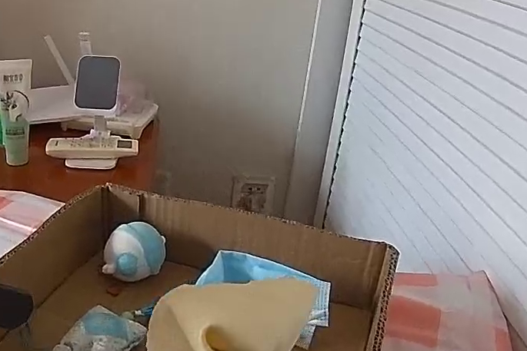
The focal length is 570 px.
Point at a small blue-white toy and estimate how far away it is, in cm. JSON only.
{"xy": [137, 246], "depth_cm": 43.7}
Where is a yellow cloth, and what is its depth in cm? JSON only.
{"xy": [231, 329], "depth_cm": 13.9}
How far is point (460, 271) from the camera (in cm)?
59.6
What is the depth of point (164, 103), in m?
1.054
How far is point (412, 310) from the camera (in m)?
0.474
